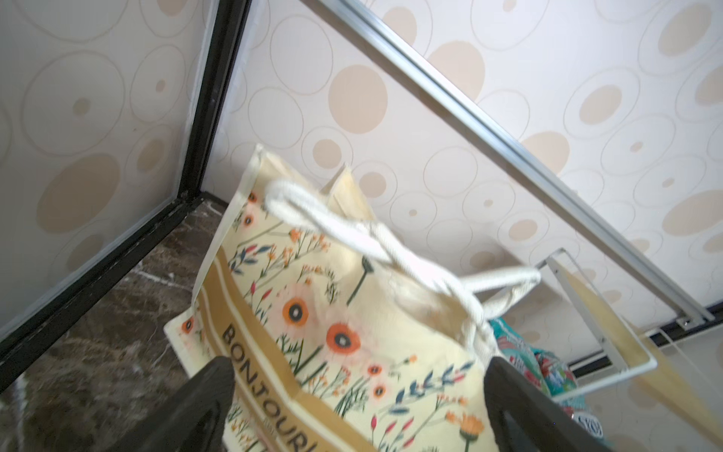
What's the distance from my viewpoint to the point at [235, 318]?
0.258 m

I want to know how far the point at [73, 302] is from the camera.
0.354 m

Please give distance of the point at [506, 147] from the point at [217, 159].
0.558 m

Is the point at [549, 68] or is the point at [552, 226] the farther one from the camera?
The point at [552, 226]

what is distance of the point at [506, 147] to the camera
0.440 m

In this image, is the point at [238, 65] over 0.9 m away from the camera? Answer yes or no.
No

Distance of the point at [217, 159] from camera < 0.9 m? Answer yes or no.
Yes

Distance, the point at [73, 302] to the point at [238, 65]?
0.412 m

